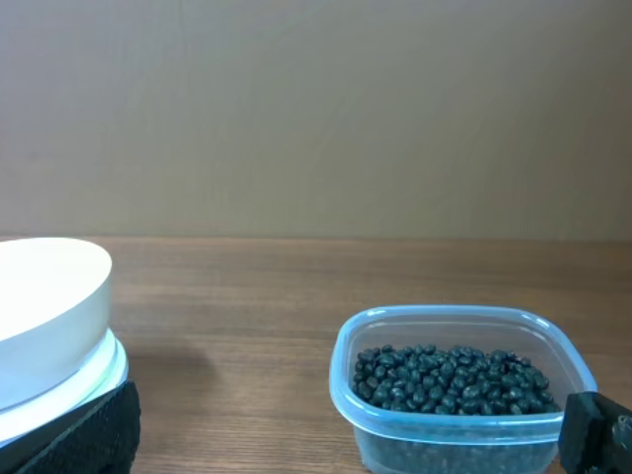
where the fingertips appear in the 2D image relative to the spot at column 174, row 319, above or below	Below.
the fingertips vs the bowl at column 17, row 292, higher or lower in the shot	Lower.
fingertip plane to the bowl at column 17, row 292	0.26 meters.
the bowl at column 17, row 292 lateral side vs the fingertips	Left.
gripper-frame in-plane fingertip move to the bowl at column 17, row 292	0.30 meters to the left; 0.12 meters down.
